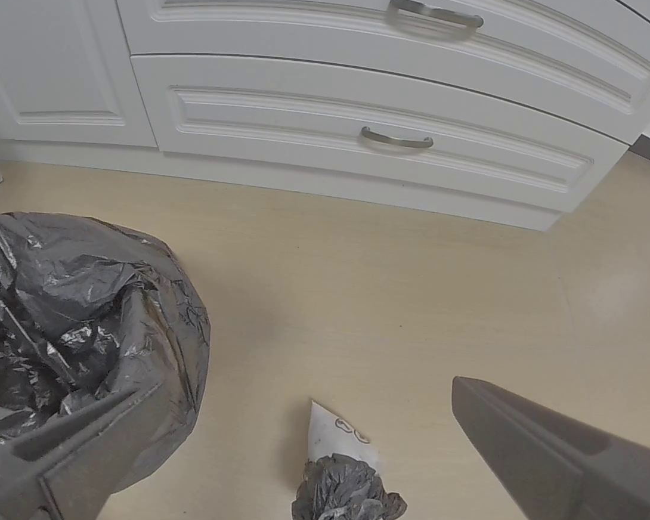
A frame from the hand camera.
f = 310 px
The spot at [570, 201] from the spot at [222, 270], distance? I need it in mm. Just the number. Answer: 645
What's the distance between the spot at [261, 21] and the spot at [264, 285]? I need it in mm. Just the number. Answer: 366
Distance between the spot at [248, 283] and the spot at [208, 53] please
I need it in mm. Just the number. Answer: 337
